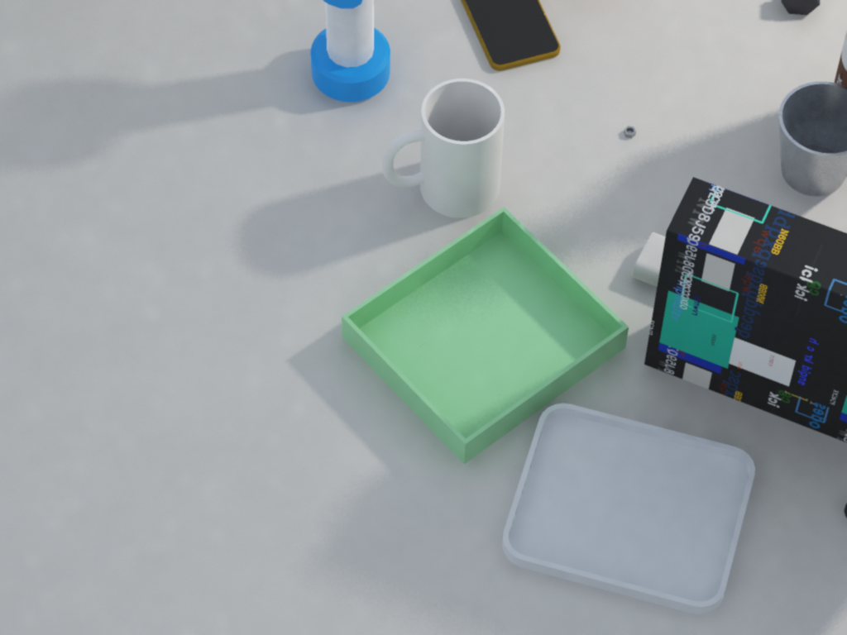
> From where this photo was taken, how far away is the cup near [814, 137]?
7.1 ft
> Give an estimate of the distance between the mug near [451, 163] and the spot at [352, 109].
0.5 ft
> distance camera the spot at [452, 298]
6.9 ft
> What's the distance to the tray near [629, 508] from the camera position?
6.5 ft
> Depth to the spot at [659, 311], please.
6.5 ft
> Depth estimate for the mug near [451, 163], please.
6.8 ft
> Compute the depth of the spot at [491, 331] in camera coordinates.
6.8 ft
